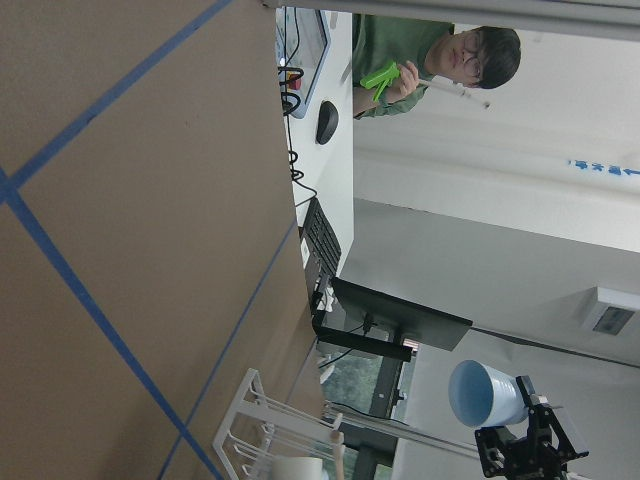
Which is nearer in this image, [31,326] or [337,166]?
[31,326]

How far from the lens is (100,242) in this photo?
379 mm

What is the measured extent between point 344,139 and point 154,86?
1049 millimetres

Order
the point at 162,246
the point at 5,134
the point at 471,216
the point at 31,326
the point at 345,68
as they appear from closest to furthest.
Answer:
the point at 5,134 < the point at 31,326 < the point at 162,246 < the point at 345,68 < the point at 471,216

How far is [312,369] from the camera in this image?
46.75 inches

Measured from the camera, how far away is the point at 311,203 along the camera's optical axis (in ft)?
4.035

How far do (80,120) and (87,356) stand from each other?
0.636ft

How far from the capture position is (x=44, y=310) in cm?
33.8

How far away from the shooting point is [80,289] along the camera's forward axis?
368 mm

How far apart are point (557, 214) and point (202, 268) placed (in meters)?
2.207

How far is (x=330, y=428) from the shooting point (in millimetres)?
673

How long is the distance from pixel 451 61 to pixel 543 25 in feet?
3.415

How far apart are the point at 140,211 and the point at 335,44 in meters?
0.893

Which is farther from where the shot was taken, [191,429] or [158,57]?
[191,429]

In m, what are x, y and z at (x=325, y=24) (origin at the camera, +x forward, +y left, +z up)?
(0.969, -0.010, 0.455)

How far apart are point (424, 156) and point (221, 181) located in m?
2.221

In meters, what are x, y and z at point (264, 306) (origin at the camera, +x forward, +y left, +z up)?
(0.770, 0.093, -0.106)

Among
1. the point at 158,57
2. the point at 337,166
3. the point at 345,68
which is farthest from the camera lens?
the point at 337,166

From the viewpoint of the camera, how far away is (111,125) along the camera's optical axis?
363mm

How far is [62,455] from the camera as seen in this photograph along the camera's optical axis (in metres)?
0.384

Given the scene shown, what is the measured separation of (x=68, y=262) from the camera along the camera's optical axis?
351 mm

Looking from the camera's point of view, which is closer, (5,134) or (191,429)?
(5,134)

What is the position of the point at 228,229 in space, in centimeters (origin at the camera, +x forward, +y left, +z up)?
(58.9, 11.6, 1.7)
